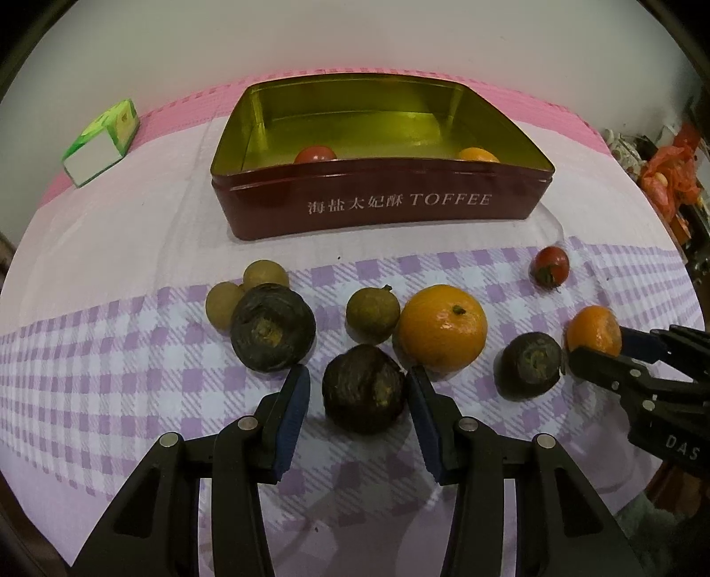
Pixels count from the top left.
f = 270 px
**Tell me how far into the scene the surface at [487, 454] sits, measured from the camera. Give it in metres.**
0.060 metres

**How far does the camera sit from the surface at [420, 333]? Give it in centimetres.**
11.1 centimetres

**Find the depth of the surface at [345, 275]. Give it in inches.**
6.0 inches

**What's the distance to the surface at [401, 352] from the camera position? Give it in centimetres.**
13.4 centimetres

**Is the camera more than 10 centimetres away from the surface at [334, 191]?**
Yes

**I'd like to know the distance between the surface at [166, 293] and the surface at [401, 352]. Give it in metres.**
0.146 metres

